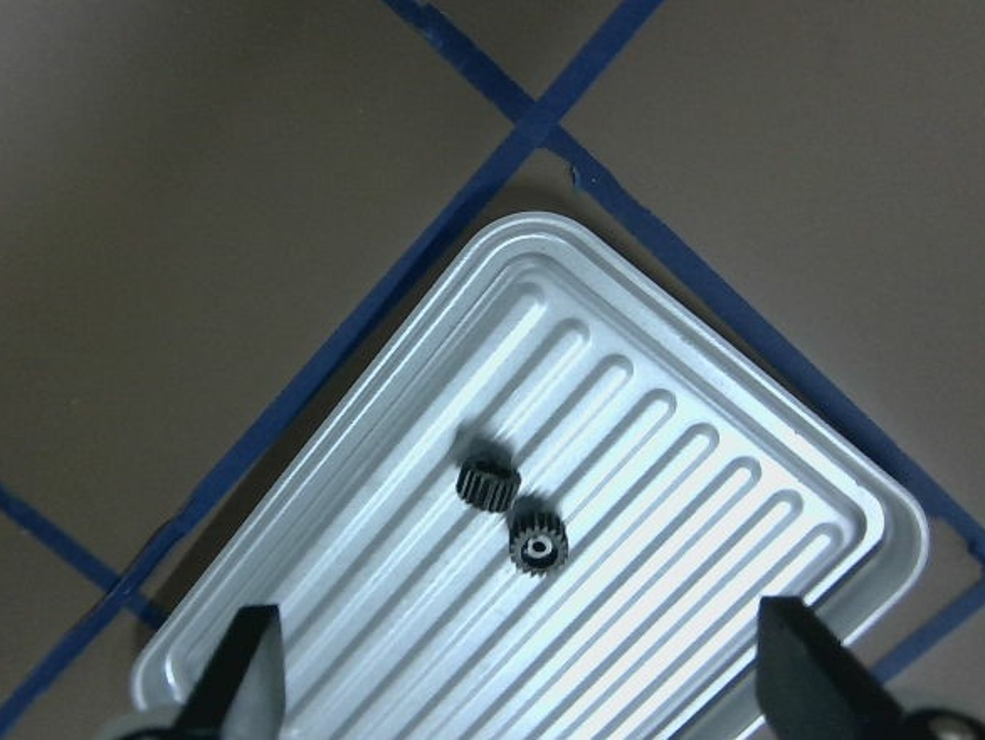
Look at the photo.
Operator: Along the tool's pointing axis, how far past the tip is the small black toothed bearing gear at x=538, y=533?
Robot: 11.6 cm
Operator: does the gripper's pointing line pass within 5 cm of the small black toothed bearing gear at x=538, y=533
(Y/N)
Robot: Y
